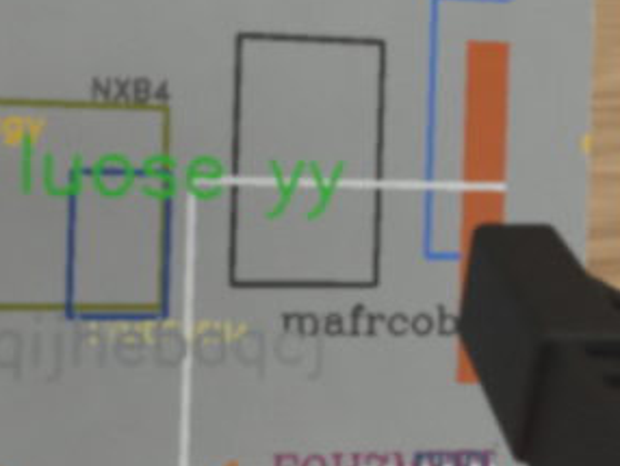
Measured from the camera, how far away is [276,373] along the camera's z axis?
129mm

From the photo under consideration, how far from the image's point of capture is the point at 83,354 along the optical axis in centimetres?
12.1

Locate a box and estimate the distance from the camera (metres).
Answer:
(66, 159), 0.117 metres

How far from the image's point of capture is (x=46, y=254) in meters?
0.118

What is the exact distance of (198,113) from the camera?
12.2 cm

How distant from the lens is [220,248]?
125 mm

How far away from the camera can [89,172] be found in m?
0.118

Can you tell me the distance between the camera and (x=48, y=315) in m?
0.119

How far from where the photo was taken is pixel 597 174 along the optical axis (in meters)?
0.177
